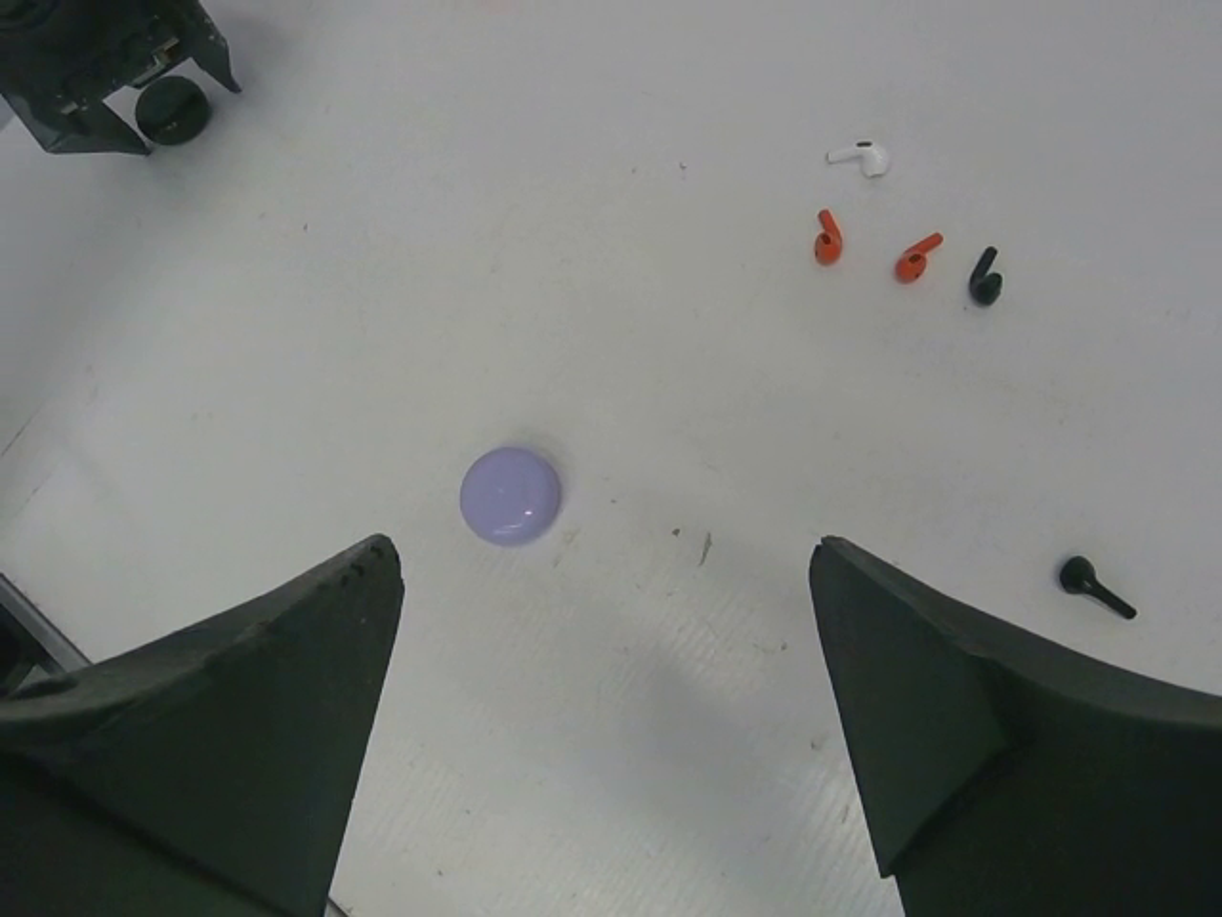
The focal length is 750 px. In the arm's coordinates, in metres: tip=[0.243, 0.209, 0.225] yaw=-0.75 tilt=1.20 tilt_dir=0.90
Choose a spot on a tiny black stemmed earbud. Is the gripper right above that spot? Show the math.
Tiny black stemmed earbud: pixel (986, 285)
Where the gripper would land: (703, 637)
Offset right in the picture ≈ 0.142 m
Offset up in the picture ≈ 0.160 m
Picture right, in the arm's axes = (cos(yaw), sin(yaw)) = (cos(-0.75), sin(-0.75)) = (0.732, -0.682)
Picture up, in the arm's axes = (-sin(yaw), cos(yaw)) = (0.682, 0.732)
Move = offset right × picture right + offset up × picture up = 0.142 × (0.732, -0.682) + 0.160 × (0.682, 0.732) = (0.213, 0.020) m
Goal = tip + move = (0.243, 0.209) + (0.213, 0.020) = (0.456, 0.229) m
Length of the move = √(0.213² + 0.020²) = 0.214 m
Lined up (within 0.02 m)? 0.214 ≥ 0.02, so no
